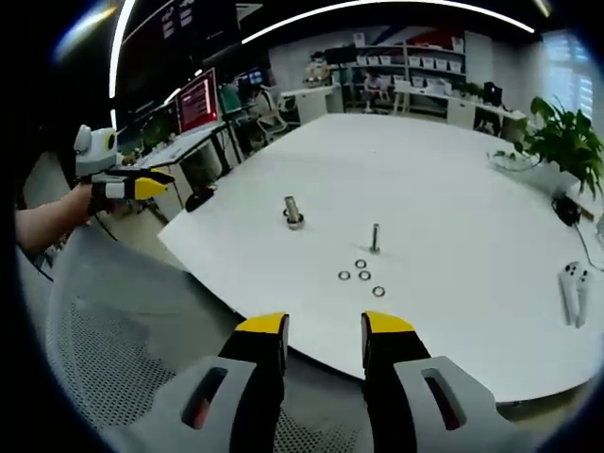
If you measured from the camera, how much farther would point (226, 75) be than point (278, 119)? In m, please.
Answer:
1.361
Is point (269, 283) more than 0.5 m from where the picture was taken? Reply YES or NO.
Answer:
NO
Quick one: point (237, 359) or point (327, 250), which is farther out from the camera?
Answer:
point (327, 250)
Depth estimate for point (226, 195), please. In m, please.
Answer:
0.562
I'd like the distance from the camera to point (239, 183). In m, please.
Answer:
0.605
